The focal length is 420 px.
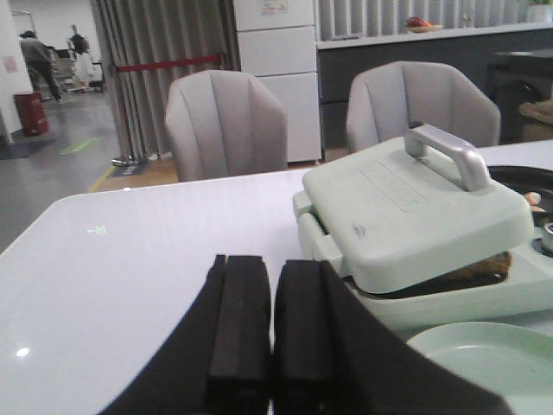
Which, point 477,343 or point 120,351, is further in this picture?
point 120,351

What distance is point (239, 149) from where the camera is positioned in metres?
1.79

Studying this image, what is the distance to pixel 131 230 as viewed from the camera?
0.69 m

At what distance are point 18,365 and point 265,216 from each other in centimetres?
39.2

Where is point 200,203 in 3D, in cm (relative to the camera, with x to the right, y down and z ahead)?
(-14.2, 2.9, 78.6)

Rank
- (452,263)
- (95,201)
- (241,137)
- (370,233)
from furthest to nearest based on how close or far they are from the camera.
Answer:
1. (241,137)
2. (95,201)
3. (370,233)
4. (452,263)

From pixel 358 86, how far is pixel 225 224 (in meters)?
0.88

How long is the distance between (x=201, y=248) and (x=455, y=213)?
36.2 cm

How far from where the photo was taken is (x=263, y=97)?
5.667 feet

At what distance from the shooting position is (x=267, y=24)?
318.2 centimetres

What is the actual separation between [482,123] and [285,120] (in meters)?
0.72

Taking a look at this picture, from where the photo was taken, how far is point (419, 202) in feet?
1.35

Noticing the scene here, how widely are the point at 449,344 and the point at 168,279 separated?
332mm

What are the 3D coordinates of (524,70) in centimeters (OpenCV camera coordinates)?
(122.0, -58.1, 211.2)

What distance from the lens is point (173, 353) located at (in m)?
0.07

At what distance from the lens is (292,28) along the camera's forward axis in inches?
125.58

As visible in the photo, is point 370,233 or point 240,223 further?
point 240,223

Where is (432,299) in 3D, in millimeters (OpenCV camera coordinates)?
(135, 97, 370)

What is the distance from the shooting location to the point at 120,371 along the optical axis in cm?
39.1

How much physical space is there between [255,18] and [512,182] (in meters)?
2.90

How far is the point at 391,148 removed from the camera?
550 millimetres

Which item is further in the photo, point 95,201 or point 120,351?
point 95,201

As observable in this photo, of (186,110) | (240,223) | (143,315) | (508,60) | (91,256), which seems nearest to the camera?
(143,315)
